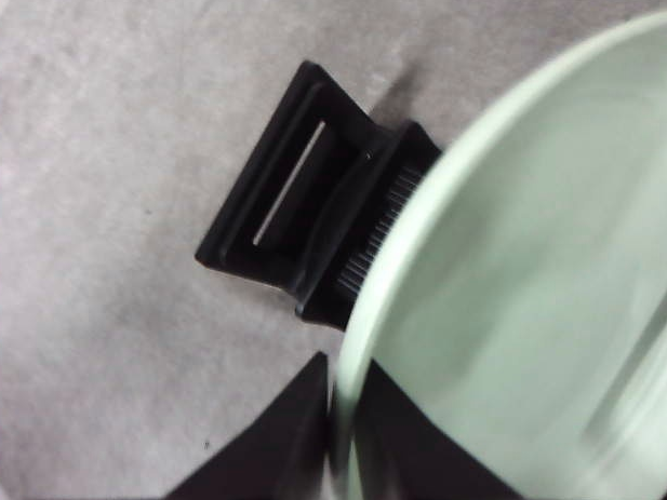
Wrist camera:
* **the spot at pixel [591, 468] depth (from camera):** 19 cm
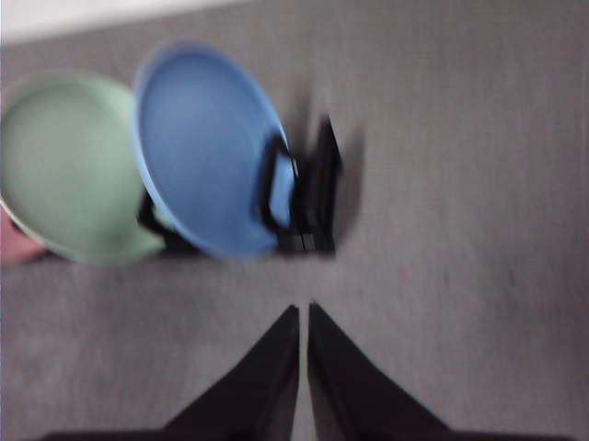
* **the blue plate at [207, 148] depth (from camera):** 39 cm
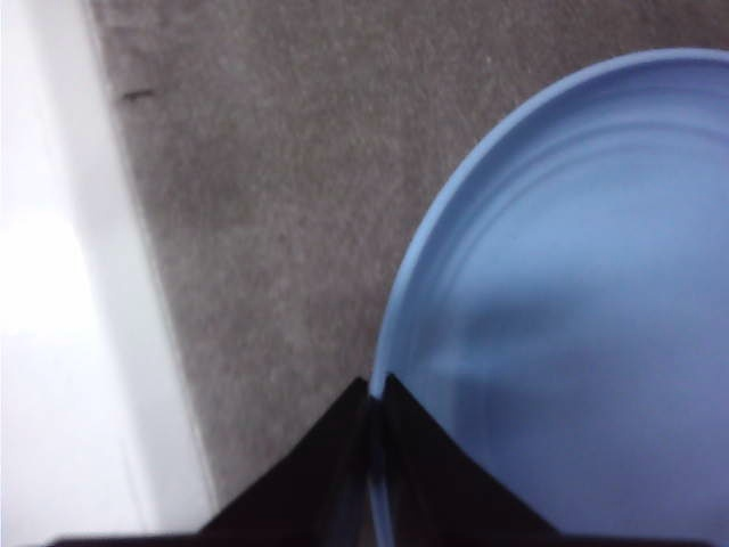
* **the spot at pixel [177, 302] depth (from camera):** 14 cm
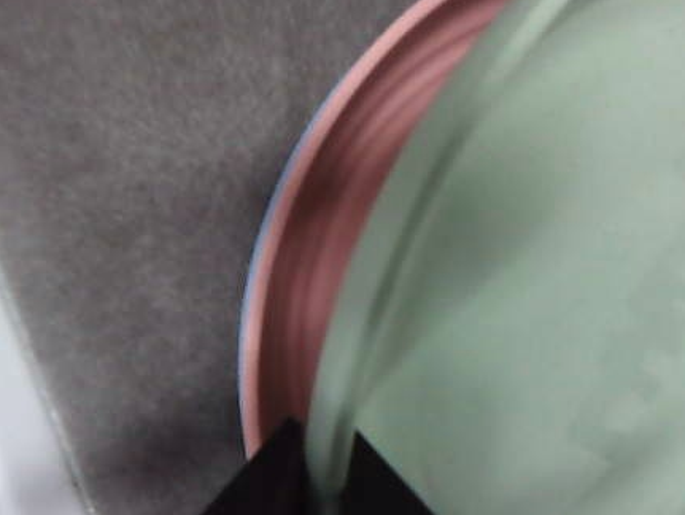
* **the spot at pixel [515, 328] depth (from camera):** 15 cm
